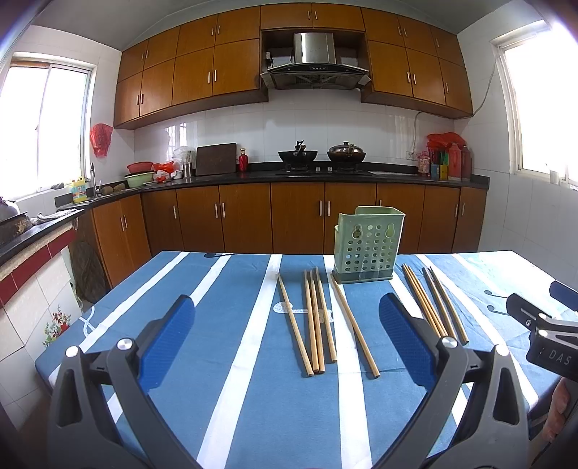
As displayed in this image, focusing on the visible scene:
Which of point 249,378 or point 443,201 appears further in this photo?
point 443,201

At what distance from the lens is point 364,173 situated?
5.339 ft

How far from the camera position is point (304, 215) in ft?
5.12

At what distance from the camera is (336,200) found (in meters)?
1.51

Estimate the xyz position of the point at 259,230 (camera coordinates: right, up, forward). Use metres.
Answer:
(-0.211, 0.040, 1.617)

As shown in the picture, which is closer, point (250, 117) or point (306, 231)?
point (306, 231)

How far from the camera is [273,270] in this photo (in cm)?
49.0

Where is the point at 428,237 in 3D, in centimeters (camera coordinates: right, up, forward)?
(114.0, -1.4, 154.6)

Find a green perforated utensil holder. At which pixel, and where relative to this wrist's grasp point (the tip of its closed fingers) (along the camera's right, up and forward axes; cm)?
(367,247), offset (15.2, 1.2, 27.6)

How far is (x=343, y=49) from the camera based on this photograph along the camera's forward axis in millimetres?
1576

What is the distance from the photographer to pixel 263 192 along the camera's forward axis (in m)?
1.52

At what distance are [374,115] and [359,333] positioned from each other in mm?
2107

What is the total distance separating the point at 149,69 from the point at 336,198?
2.18 metres

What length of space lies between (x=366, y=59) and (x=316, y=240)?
5.338 ft

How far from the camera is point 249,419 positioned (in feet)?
0.55

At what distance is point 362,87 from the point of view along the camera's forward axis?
63.67 inches

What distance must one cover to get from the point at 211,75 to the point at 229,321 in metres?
1.93

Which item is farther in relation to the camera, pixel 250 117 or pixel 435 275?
pixel 250 117
